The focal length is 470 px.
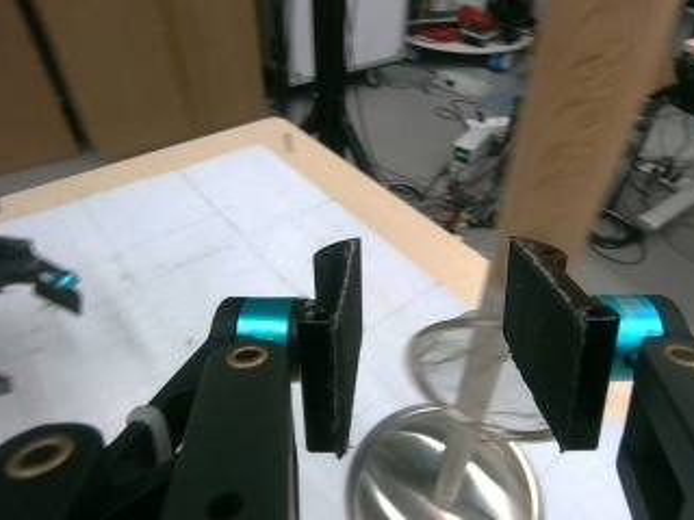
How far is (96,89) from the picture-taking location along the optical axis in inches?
69.27

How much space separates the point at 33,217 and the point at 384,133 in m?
1.705

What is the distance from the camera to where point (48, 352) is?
457mm

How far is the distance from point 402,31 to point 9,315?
249.9 centimetres

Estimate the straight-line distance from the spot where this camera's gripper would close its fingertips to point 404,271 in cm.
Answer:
42.0

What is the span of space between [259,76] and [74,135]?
30.27 inches

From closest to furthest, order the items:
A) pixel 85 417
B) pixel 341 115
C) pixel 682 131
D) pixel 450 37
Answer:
pixel 85 417
pixel 341 115
pixel 682 131
pixel 450 37

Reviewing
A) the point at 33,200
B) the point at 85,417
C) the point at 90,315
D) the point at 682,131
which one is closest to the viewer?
the point at 85,417

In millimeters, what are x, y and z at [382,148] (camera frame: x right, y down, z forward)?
(158, -483, 2032)

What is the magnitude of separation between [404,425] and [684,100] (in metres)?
2.689

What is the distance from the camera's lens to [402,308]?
48.8 centimetres

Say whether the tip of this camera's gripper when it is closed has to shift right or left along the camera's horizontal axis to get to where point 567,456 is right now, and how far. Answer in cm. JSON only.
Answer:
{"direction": "right", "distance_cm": 16.0}

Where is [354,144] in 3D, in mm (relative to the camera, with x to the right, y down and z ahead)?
(30, -408, 1659)

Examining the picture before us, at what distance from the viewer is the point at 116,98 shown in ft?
5.944

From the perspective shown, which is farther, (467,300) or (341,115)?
(341,115)

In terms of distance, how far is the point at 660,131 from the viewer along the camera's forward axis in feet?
6.893

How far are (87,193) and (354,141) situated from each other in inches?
43.41

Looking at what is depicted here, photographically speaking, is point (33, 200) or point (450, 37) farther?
point (450, 37)

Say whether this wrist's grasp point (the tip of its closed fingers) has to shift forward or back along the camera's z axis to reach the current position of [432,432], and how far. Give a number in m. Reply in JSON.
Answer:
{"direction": "forward", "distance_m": 0.266}

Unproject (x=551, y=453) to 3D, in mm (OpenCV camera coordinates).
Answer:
(166, 157, 367)

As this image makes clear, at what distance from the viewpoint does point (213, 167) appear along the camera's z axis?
69.2cm

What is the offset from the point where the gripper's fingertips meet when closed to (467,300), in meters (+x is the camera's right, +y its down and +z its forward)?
(0.113, 0.037, 0.393)

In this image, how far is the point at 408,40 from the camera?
2.605 metres

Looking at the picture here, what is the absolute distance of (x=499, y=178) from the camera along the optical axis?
1.777 metres

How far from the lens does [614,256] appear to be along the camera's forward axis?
1.488 metres

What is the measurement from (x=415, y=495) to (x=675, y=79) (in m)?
2.826
